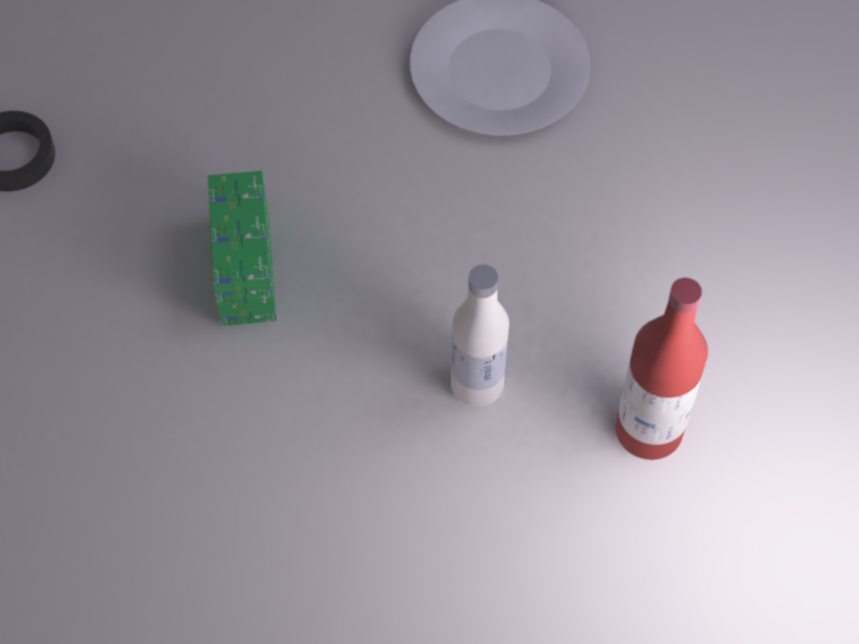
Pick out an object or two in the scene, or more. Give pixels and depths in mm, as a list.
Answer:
- box (241, 248): 1842 mm
- plate (500, 65): 2085 mm

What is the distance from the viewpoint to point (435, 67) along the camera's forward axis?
2.076 metres

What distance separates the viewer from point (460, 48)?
6.885 ft

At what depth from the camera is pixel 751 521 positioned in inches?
70.05

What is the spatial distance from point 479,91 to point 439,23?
113 millimetres

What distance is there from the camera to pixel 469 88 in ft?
6.782

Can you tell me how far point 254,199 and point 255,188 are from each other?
1.5cm

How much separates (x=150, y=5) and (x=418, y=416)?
0.692 metres

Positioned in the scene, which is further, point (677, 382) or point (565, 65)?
point (565, 65)

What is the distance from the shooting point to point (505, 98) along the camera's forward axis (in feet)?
6.755

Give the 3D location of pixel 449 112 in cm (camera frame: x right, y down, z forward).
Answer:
(2.5, -26.0, 203.5)

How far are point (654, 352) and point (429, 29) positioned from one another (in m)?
0.650

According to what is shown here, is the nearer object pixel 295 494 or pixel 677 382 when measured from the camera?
pixel 677 382

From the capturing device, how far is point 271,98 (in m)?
2.063

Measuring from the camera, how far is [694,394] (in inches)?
67.48

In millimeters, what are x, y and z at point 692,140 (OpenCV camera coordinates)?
(325, -224, 2032)

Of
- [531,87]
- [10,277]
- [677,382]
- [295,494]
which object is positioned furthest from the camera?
[531,87]

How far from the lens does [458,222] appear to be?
6.468 feet
